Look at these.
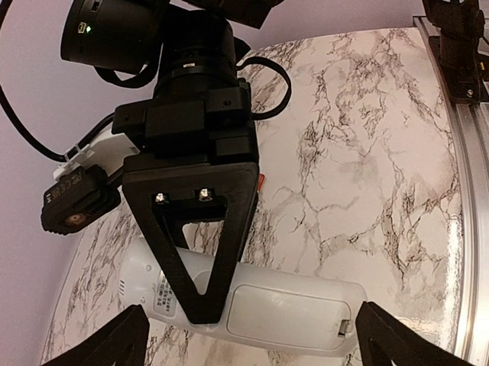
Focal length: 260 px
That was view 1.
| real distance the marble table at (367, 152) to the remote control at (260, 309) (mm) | 273 |
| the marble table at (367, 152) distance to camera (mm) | 318 |
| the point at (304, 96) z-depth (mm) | 430 |
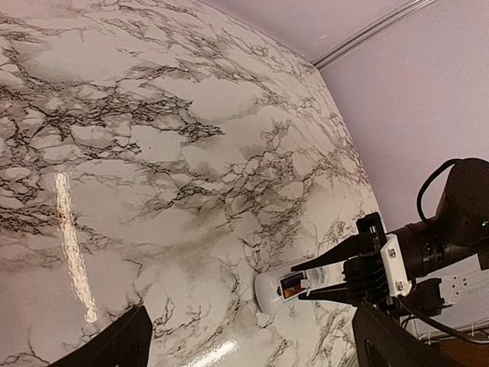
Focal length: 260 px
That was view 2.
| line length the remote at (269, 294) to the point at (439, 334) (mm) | 792 |
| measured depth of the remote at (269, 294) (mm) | 249 |
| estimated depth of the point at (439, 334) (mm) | 598 |
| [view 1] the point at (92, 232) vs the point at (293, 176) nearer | point at (293, 176) |
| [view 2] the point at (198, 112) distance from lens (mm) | 299 |
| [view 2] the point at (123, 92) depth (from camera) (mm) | 230 |
